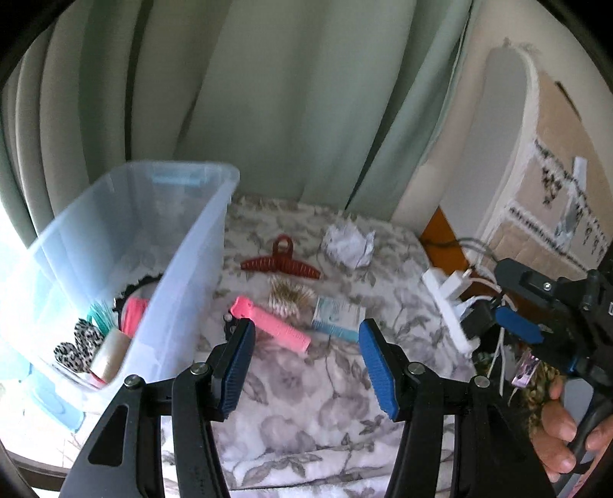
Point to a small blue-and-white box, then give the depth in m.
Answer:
[337, 316], 0.313 m

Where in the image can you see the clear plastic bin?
(161, 245)

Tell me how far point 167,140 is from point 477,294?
2.210 feet

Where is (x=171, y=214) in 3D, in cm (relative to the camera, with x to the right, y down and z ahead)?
(-21.3, -7.6, 32.5)

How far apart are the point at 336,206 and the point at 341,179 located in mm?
78

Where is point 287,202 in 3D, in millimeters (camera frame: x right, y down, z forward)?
(-43, -137, 523)

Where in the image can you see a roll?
(109,354)

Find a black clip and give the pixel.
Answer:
(231, 326)

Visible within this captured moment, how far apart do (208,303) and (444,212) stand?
0.51 m

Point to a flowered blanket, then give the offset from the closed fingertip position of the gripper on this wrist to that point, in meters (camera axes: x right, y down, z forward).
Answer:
(330, 414), offset (0.028, 0.144, 0.107)

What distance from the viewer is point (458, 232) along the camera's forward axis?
41.4cm

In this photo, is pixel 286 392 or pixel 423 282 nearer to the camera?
pixel 286 392

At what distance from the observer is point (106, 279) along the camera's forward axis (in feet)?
0.94

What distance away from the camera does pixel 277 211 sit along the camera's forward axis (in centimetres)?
51.0

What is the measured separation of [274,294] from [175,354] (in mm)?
167

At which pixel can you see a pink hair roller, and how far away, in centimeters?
(270,326), 28.2 centimeters

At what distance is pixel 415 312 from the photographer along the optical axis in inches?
14.87

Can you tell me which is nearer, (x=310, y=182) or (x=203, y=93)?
(x=203, y=93)

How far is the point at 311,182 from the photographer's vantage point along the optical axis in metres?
0.48

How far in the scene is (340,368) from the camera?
0.933 feet

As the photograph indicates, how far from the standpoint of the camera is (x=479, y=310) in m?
0.30

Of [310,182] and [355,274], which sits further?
[310,182]

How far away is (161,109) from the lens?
1.019 ft
